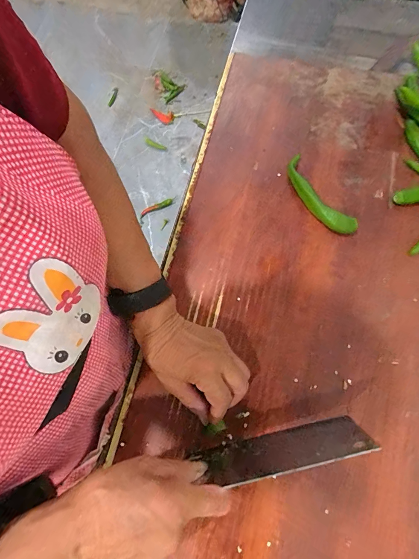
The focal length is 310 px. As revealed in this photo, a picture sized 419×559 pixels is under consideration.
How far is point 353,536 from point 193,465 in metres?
0.187

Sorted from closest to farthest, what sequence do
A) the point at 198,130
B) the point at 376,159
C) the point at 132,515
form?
the point at 132,515 < the point at 376,159 < the point at 198,130

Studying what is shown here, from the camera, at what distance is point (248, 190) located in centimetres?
42.9

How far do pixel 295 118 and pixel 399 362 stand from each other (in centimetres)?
36.9

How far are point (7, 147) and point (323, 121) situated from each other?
17.48 inches

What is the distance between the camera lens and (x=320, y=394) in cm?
34.7

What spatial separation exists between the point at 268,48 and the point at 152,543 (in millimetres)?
686

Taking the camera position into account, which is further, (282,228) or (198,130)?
(198,130)

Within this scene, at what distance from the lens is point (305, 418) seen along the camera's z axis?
13.30 inches

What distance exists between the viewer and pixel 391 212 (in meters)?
0.418

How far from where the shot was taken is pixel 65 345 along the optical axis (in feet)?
0.672

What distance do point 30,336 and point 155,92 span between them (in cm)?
152.6

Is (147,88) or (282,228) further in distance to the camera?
(147,88)

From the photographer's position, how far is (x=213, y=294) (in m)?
0.386

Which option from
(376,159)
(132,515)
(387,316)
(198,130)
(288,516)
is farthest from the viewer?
(198,130)

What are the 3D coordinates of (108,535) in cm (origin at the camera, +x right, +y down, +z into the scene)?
(-7.1, 18.0, 21.5)

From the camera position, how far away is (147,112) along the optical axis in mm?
1381

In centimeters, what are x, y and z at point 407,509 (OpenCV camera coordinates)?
(20.2, 23.5, 31.2)

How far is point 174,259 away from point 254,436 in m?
0.231

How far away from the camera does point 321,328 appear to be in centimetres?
36.9

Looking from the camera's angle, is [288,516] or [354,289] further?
[354,289]

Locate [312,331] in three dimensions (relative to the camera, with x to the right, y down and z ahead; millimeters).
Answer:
(124, 63, 369)

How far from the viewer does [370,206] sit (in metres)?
0.420
